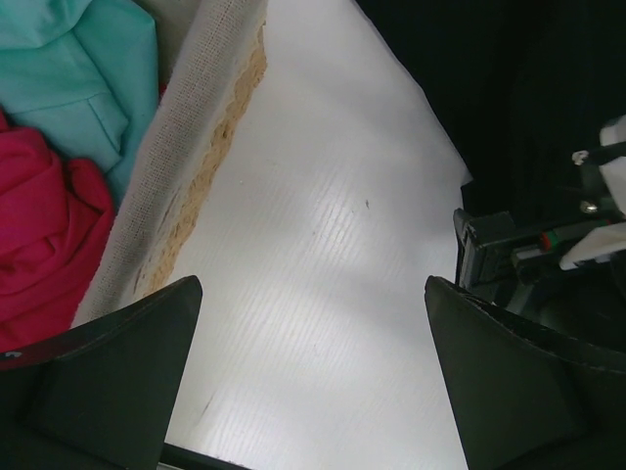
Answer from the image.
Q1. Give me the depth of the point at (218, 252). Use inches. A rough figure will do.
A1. 12 in

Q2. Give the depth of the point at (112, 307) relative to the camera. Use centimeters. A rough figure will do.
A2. 13 cm

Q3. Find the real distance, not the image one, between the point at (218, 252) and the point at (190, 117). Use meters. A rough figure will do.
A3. 0.20 m

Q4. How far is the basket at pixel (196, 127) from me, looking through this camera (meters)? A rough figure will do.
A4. 0.12 m

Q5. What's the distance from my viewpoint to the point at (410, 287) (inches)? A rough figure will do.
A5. 13 in

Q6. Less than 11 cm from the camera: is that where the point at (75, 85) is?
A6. no

